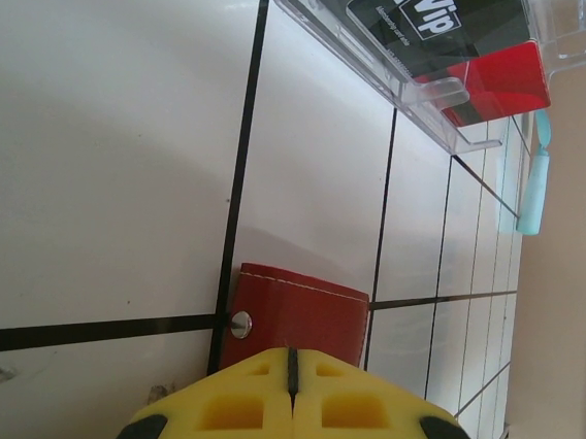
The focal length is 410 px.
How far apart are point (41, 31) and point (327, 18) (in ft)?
0.320

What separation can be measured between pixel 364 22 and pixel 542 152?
467mm

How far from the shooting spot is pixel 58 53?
0.243 feet

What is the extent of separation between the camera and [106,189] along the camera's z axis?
83 millimetres

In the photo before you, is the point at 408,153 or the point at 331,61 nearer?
the point at 331,61

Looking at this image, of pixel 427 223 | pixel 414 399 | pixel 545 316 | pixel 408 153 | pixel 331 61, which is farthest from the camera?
pixel 545 316

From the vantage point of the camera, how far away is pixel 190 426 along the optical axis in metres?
0.061

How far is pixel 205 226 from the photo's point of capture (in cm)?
10.6

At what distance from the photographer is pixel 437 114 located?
240 mm

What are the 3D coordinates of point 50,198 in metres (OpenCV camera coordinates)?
(-0.045, -0.004, 0.075)

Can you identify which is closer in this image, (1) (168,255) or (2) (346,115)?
(1) (168,255)

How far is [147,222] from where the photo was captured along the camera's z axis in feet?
0.300

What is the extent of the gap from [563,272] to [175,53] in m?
0.660

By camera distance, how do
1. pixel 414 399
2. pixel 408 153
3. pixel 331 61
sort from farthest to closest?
pixel 408 153, pixel 331 61, pixel 414 399

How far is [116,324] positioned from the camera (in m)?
0.087

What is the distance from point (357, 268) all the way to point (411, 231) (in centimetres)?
6.3

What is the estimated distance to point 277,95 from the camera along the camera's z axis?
125mm

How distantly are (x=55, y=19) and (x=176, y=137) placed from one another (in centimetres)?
3.3

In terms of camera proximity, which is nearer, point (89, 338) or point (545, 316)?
point (89, 338)

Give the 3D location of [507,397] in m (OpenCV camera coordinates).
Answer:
(0.317, 0.264, 0.603)

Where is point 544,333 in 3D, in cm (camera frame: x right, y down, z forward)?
(36.5, 16.6, 59.2)

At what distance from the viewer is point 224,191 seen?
0.110 meters
